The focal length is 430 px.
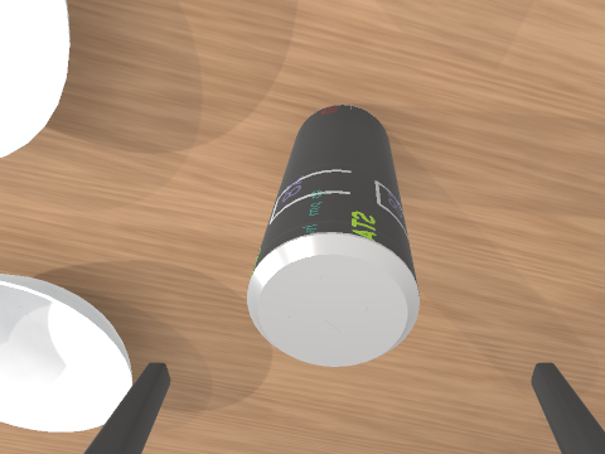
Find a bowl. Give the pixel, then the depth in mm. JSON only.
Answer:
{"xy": [28, 353], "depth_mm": 354}

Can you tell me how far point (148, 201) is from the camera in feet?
0.901

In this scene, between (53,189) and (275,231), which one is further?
(53,189)

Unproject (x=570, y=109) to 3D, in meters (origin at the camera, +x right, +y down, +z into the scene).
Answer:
(0.141, -0.062, 0.218)

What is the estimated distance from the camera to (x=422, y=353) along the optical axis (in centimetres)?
32.1

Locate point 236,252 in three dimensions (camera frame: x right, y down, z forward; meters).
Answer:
(-0.043, 0.017, 0.289)

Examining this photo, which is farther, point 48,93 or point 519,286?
point 519,286

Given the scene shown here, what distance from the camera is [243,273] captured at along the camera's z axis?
0.974ft

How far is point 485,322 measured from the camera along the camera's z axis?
29.9 centimetres

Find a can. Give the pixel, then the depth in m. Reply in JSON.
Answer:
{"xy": [335, 247], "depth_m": 0.119}

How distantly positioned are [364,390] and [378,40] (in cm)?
26.3

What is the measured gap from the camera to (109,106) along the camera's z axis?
24.5cm

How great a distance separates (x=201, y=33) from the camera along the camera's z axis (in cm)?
22.0

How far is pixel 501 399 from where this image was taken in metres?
0.340

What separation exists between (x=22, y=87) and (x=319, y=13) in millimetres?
154

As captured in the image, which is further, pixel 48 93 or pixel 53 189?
pixel 53 189

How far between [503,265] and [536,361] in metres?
0.099

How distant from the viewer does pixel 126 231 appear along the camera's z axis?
0.288 m

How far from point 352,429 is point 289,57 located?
310 mm
